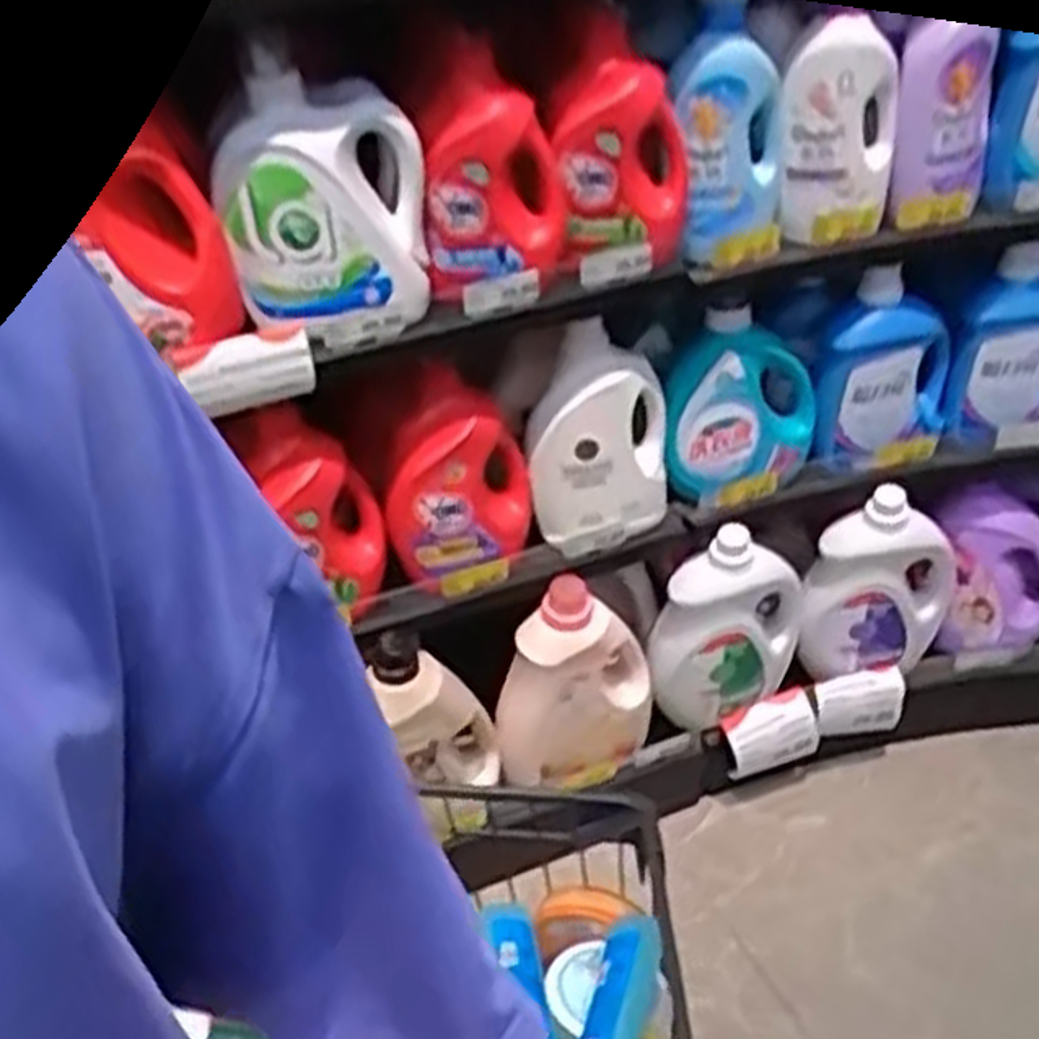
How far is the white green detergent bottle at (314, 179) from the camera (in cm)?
130.7
